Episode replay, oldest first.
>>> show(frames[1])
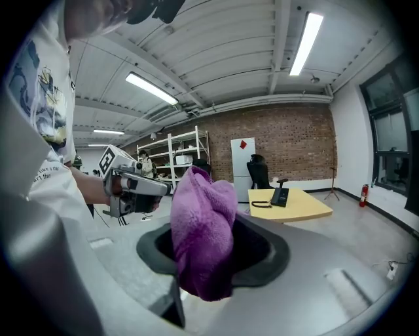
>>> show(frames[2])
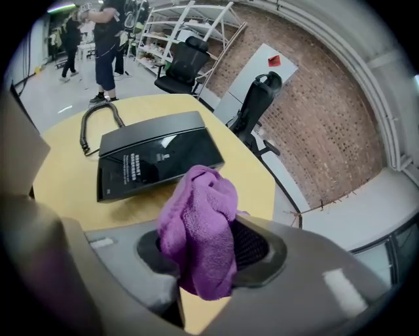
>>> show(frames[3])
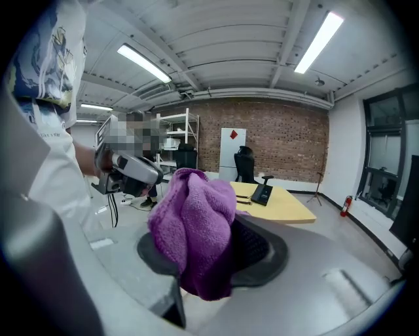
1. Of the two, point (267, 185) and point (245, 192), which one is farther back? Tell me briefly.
The farther one is point (245, 192).
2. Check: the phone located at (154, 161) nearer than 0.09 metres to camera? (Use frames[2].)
No.
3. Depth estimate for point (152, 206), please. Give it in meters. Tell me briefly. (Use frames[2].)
Roughly 0.14 metres.
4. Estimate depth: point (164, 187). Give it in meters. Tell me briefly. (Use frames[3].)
Depth: 2.38 metres.
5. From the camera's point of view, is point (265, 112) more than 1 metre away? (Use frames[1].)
Yes.
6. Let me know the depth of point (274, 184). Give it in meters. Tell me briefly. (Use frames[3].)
2.31 metres.
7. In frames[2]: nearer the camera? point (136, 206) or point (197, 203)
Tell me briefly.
It's point (197, 203).
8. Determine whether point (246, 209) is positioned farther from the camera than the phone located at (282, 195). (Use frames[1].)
Yes.
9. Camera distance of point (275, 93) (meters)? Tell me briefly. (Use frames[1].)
Its depth is about 2.01 metres.
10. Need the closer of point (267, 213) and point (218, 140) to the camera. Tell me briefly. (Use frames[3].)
That would be point (267, 213).
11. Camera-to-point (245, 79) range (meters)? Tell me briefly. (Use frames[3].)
1.82 metres or so.
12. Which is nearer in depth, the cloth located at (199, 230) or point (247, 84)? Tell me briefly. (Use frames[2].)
That would be the cloth located at (199, 230).
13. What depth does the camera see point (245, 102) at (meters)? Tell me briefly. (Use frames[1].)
2.04 metres, roughly.
